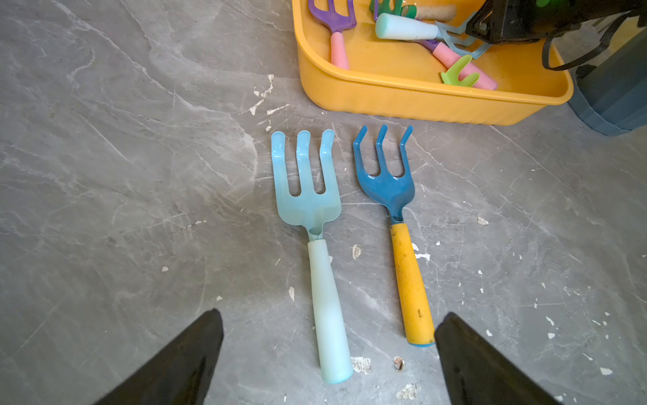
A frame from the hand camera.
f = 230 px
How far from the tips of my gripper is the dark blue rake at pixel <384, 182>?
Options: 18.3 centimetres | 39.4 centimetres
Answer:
18.3 centimetres
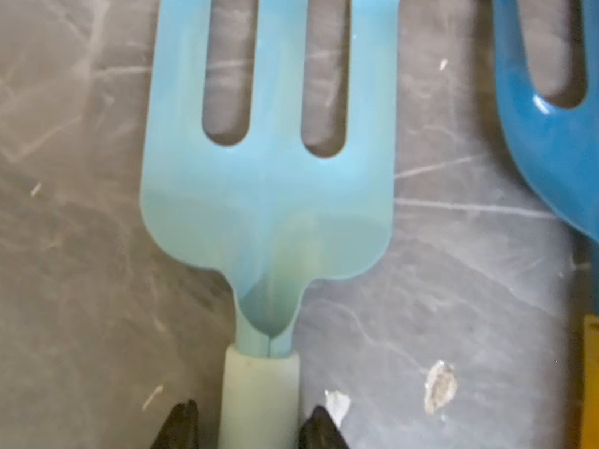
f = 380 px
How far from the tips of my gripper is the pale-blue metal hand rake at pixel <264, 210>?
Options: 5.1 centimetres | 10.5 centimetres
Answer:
5.1 centimetres
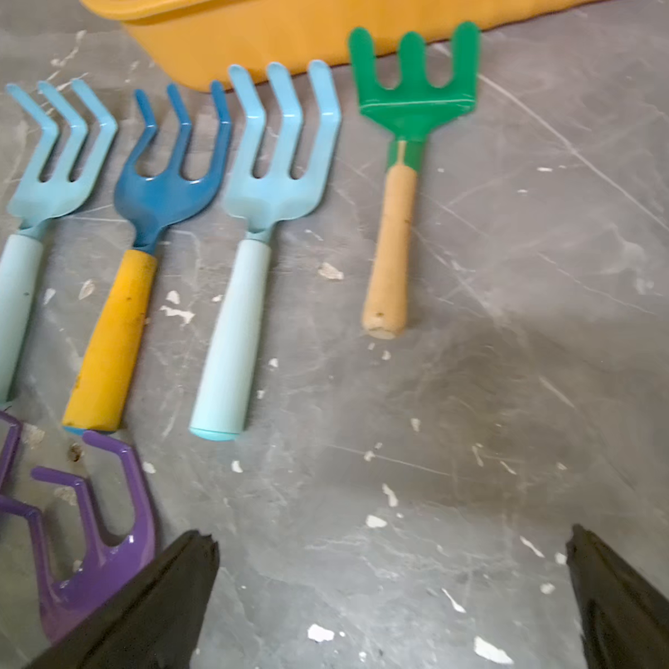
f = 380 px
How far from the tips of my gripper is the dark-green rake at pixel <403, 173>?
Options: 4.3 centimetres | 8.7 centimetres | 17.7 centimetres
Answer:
17.7 centimetres
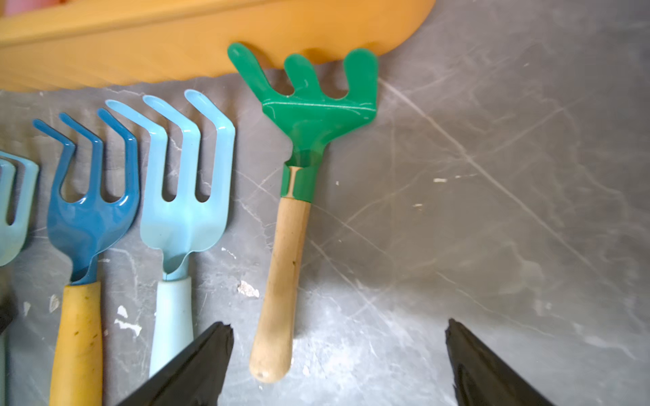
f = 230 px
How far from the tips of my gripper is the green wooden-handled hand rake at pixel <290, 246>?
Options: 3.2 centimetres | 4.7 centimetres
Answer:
4.7 centimetres
